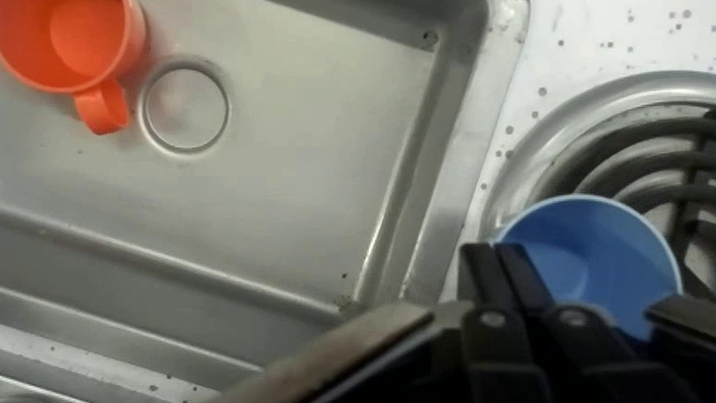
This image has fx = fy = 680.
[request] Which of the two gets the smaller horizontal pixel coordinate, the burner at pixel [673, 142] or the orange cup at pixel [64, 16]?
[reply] the orange cup
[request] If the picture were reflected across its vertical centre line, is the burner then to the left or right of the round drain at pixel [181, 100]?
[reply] left
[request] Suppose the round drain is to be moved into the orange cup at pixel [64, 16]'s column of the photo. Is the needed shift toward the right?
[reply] no
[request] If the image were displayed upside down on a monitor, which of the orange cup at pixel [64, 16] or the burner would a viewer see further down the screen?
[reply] the orange cup
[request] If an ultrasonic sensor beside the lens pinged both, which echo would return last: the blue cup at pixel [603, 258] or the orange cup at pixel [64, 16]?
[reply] the orange cup
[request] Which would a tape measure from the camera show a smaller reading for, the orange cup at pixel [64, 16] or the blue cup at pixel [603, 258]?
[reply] the blue cup
